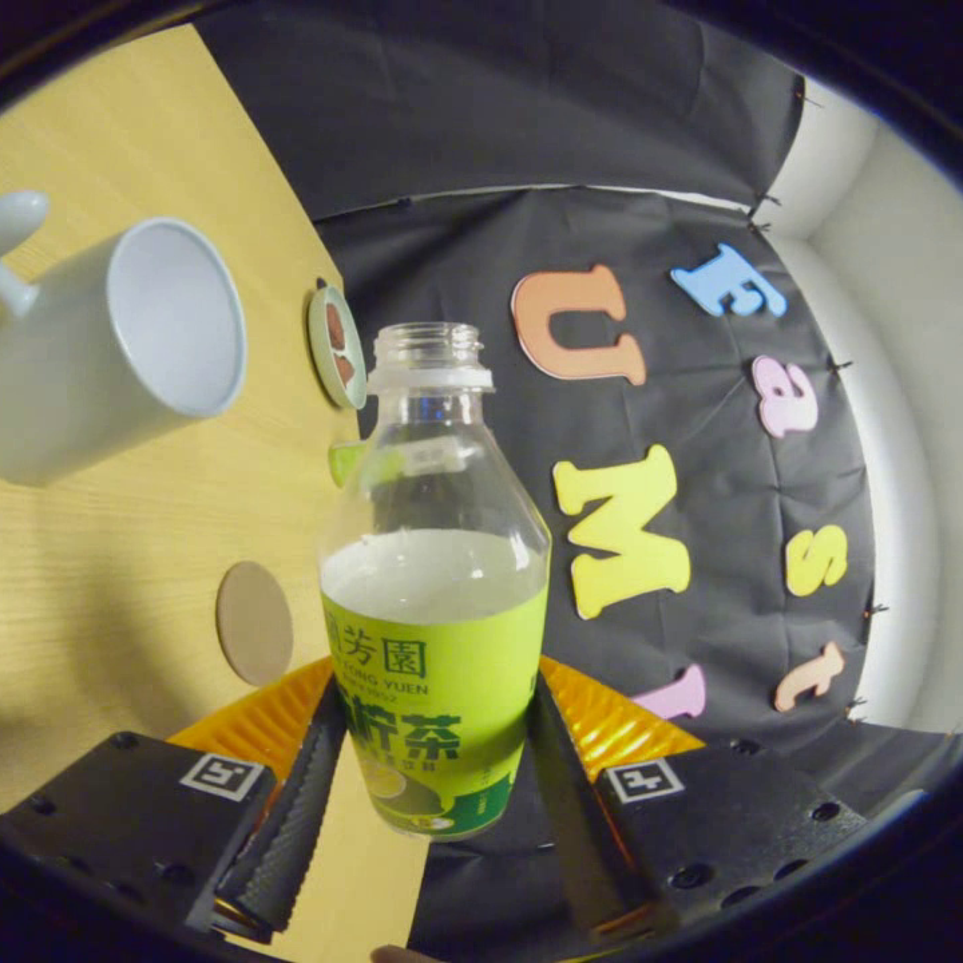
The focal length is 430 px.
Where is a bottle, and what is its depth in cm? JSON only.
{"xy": [434, 553], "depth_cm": 9.5}
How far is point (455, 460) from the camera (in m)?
0.102
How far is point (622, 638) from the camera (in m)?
0.765
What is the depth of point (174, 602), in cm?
21.1
